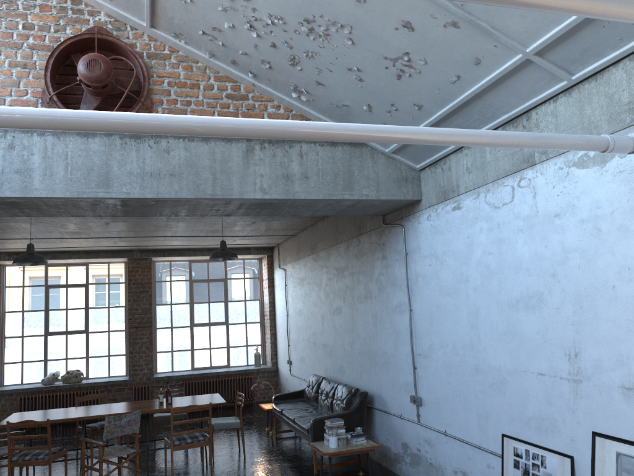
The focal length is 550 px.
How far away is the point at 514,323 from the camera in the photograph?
487 cm

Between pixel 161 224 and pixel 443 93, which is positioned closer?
pixel 443 93

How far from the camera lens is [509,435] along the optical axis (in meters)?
4.97

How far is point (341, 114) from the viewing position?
6.01 m

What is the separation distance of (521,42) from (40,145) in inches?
174

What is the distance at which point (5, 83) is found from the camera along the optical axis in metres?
5.44

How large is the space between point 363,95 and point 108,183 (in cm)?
269

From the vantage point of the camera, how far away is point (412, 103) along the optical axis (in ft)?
17.2

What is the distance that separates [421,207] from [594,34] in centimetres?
308

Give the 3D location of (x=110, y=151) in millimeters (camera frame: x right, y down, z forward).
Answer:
(-2081, -871, 5535)

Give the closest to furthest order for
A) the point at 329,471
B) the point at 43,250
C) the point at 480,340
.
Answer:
1. the point at 480,340
2. the point at 329,471
3. the point at 43,250

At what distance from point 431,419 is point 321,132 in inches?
183

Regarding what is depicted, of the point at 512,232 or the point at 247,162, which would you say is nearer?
the point at 512,232

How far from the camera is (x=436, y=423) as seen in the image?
20.5 ft

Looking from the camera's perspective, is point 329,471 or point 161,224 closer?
point 329,471

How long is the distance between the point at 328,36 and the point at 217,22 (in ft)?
3.88

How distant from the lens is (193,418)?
1209cm

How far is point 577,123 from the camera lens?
4.12 meters

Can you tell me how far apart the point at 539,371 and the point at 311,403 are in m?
5.78

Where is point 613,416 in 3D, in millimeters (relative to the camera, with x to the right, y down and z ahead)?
(2076, 1249, 3839)

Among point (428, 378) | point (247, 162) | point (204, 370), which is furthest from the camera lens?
point (204, 370)

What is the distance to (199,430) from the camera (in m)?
7.68

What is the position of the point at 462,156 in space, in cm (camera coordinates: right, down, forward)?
(149, -84, 564)
